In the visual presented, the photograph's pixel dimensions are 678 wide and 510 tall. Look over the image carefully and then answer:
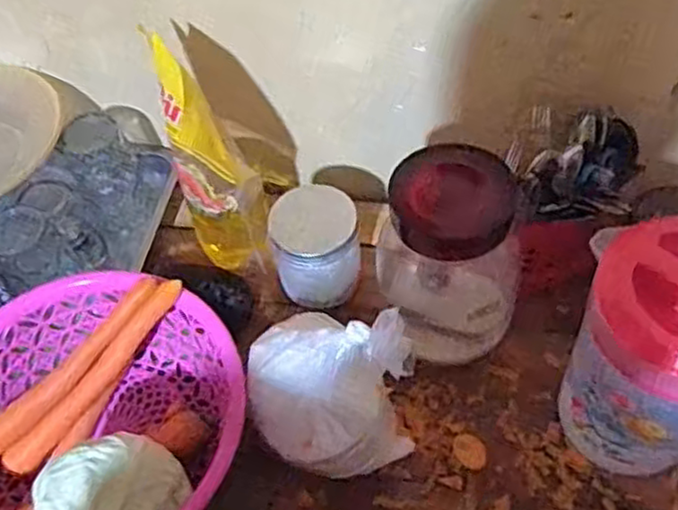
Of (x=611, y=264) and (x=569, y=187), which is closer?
(x=611, y=264)

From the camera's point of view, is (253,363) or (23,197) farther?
(23,197)

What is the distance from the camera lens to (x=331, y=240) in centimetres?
70.8

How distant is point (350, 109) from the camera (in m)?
0.77

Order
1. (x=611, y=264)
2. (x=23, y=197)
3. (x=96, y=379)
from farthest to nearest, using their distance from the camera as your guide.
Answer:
(x=23, y=197)
(x=96, y=379)
(x=611, y=264)

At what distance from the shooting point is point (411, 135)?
0.77 m

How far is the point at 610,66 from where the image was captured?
0.67 metres

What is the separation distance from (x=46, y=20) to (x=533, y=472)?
2.227 ft

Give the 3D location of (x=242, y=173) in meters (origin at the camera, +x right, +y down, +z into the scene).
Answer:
(-0.091, -0.077, 0.680)

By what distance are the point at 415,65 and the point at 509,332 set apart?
0.28 metres

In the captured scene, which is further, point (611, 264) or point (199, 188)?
point (199, 188)

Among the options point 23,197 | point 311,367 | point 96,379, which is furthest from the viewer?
point 23,197

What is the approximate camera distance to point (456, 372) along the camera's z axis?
0.71 metres

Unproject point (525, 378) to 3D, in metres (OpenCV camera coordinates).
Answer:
(0.181, 0.120, 0.698)

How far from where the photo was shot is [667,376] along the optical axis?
0.48 m

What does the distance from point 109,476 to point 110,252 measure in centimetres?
35.0

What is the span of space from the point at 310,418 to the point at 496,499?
19.2 centimetres

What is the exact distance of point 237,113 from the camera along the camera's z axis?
2.689 ft

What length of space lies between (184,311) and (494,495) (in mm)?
324

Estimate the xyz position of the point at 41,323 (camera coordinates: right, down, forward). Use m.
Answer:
(-0.278, 0.064, 0.671)

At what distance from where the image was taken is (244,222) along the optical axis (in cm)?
71.5

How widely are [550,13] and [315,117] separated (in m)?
0.27

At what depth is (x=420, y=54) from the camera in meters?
0.69
